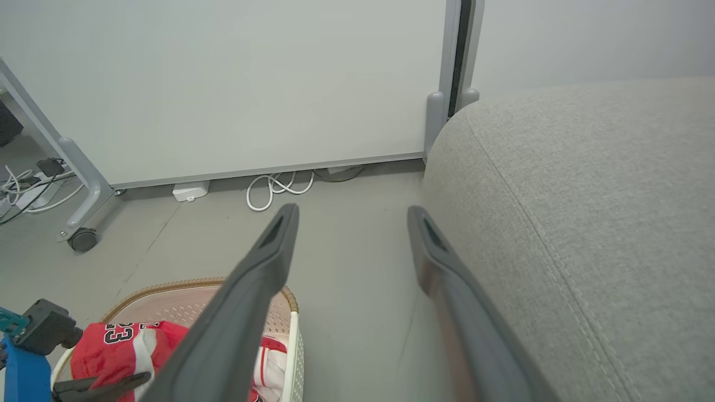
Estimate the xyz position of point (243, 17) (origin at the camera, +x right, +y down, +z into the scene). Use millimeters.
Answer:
(-215, -351, 514)

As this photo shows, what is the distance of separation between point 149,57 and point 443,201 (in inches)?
25.84

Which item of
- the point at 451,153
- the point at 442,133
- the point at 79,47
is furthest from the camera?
the point at 79,47

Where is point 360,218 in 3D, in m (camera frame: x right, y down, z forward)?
(0.013, 0.048, 0.684)

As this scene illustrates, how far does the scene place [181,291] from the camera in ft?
1.32

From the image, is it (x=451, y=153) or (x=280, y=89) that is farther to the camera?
(x=280, y=89)

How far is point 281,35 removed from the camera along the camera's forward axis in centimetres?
53.7

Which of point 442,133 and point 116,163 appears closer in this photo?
point 442,133

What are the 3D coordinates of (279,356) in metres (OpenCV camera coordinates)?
(-0.107, 0.223, 0.380)

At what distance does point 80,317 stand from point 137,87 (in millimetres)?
515

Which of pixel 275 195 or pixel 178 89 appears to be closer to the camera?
pixel 178 89

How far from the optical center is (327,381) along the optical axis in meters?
0.43

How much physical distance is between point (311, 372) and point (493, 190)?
1.319 feet

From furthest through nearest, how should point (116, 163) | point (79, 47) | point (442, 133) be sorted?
point (116, 163), point (79, 47), point (442, 133)

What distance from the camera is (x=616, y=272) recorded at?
151mm

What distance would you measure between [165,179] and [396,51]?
70.5 centimetres

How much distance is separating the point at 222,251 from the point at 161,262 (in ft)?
0.48

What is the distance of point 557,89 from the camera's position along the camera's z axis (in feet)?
1.12

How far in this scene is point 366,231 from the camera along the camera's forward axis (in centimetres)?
65.1

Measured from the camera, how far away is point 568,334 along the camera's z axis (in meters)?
0.15

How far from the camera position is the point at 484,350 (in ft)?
0.19

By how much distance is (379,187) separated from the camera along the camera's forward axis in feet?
2.50

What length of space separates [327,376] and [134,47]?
73.4 cm
